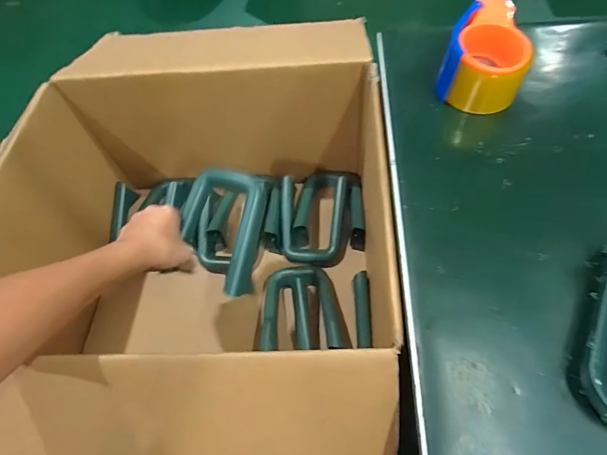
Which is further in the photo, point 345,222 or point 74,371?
point 345,222

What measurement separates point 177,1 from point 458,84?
2217mm

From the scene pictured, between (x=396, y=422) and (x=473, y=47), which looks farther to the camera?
(x=473, y=47)

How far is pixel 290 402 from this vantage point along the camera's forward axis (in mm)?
351

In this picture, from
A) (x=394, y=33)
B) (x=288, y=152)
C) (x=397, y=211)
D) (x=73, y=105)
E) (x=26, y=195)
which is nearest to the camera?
(x=397, y=211)

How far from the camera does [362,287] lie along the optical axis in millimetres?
580

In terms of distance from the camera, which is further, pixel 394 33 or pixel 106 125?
pixel 394 33

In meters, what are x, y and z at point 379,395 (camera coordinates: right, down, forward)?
(0.069, 0.152, 0.339)

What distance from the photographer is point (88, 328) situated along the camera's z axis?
25.56 inches

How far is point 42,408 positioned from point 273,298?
0.323m

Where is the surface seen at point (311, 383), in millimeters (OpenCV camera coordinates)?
(8, 145, 350)

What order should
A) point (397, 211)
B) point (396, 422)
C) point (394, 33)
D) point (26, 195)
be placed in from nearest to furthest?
point (396, 422)
point (397, 211)
point (26, 195)
point (394, 33)

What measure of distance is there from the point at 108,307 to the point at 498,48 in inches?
27.16

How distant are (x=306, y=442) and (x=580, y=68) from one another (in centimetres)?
60.5

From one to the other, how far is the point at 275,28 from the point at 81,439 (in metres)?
0.652

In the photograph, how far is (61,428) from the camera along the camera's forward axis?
1.214 ft

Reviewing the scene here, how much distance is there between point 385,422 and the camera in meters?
0.341

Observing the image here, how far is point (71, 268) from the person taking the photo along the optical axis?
1.133ft

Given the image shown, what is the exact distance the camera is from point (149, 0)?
211.4cm

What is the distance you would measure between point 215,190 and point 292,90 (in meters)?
0.257

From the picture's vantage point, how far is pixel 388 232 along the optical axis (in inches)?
15.27

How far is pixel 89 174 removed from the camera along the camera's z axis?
0.650m

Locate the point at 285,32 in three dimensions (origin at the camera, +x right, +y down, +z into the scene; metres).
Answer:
(-0.031, -0.348, 0.665)
